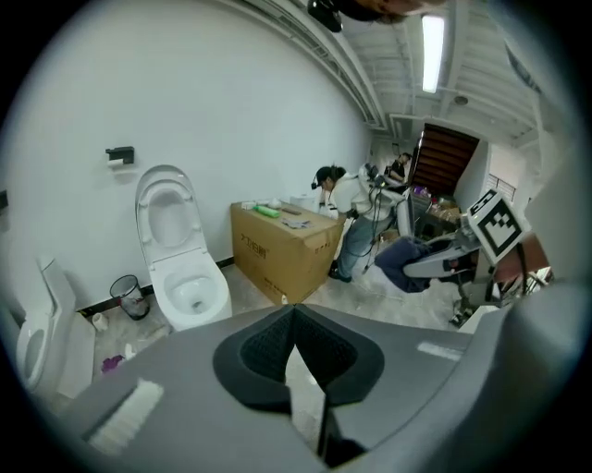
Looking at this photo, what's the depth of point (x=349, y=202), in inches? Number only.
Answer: 41.2
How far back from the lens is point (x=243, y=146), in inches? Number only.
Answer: 40.0
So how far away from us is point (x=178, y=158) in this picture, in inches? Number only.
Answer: 27.3
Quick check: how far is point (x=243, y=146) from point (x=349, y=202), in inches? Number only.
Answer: 39.0
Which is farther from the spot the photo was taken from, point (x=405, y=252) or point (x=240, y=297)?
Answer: point (x=240, y=297)
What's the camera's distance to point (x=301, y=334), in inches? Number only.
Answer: 3.6
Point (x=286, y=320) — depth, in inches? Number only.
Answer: 3.6
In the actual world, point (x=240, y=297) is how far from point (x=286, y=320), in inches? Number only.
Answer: 44.5
